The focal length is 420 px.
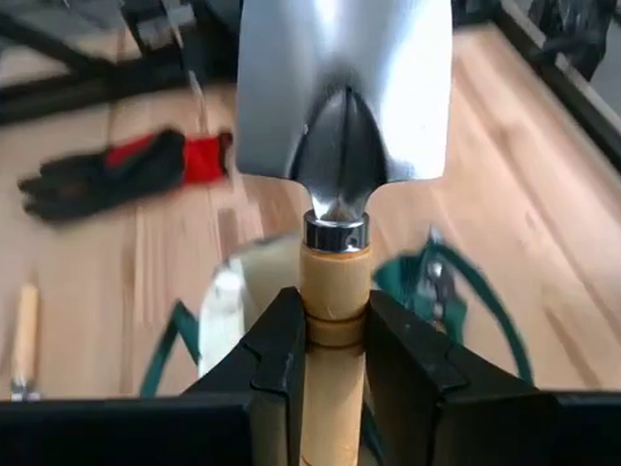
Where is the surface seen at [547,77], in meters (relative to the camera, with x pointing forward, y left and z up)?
(0.512, -0.287, 0.188)

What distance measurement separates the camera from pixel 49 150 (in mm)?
530

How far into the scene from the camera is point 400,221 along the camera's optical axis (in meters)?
0.422

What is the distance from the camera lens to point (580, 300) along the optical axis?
36.2 centimetres

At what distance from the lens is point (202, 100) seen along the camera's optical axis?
556 mm

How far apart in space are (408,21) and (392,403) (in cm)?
7.6

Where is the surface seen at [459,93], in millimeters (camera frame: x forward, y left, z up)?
(519, -183, 171)

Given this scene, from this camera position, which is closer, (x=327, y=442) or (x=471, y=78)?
(x=327, y=442)

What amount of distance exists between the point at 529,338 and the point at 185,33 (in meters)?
0.392

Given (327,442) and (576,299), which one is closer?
(327,442)

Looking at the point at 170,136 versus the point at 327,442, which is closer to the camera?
the point at 327,442

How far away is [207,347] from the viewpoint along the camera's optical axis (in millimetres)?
229

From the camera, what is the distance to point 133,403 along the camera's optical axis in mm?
35

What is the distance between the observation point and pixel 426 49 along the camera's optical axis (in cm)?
8.9

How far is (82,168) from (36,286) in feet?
0.482

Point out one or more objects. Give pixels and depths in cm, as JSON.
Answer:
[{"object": "blade", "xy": [343, 91], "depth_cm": 8.8}, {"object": "wooden-handled trowel", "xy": [343, 118], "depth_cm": 8.9}]

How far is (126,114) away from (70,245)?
0.206 m

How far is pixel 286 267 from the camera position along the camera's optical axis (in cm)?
27.6
